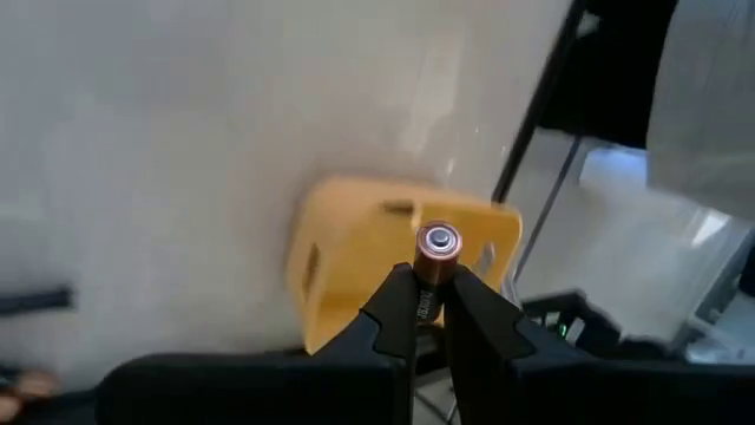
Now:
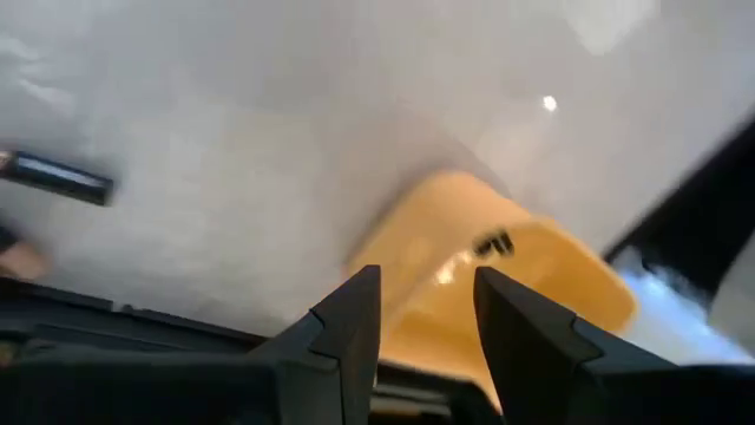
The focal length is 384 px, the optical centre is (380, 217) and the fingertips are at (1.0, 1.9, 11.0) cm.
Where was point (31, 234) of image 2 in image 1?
[29, 360]
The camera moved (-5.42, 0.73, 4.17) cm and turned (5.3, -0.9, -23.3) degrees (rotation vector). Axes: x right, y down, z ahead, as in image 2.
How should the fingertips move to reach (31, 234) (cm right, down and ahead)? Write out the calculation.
In image 1: (29, 360)
Lens distortion: small
Without the rotation = (29, 360) rotated by (-5.3, 0.9, 23.3) degrees = (-2, 245)
Disparity in x = -2 - 31 = -33 px
Pixels from centre = -2 - 380 = -382 px
Depth = (focal length · move right - pixels from centre · move ahead) / disparity = (384 · (-5.42) - (-382) · 4.17) / (-33) = (-2081.28 - (-1592.94)) / (-33) = -488.34 / (-33) = 14.8 cm
Right of the camera ≈ -13.7 cm
Down from the camera ≈ 0.7 cm
From the fingertips = (right, down, depth) - fingertips = (-13.7, 0.7, 14.8) - (1.0, 1.9, 11.0) = (-14.7, -1.2, 3.8) cm
Is that point where the fingertips would close? no
